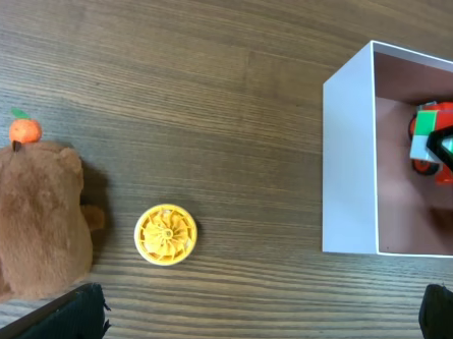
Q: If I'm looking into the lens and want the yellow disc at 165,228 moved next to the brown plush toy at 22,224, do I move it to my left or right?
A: right
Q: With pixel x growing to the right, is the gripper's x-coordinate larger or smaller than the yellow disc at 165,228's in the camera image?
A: larger
